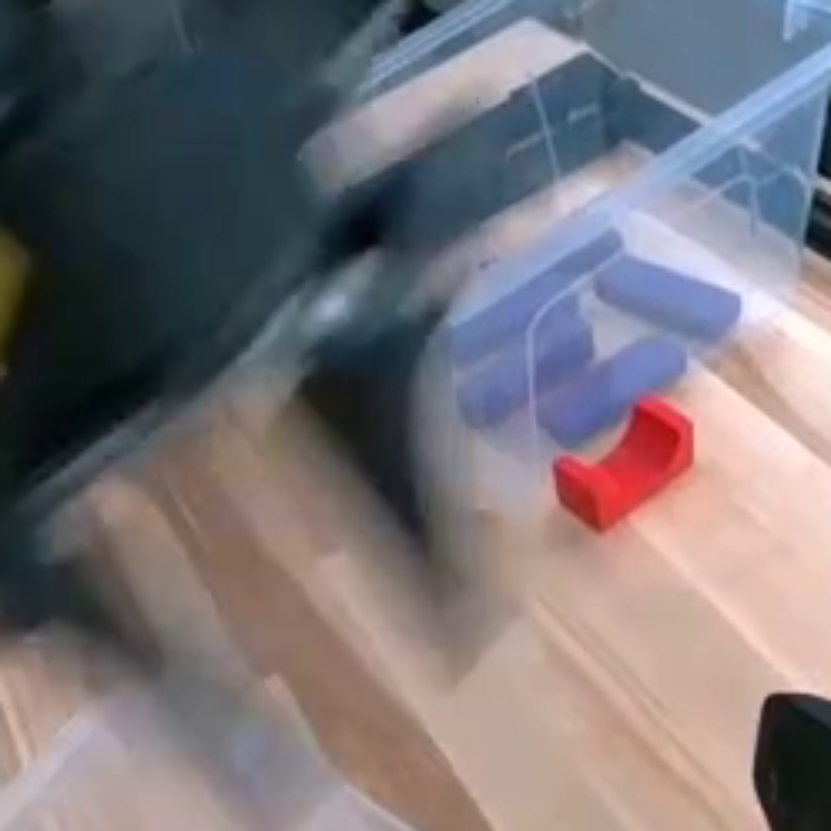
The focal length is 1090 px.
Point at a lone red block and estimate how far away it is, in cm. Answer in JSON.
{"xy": [621, 467], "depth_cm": 52.1}
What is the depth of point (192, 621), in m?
0.56
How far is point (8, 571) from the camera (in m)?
0.19
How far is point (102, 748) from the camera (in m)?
0.52
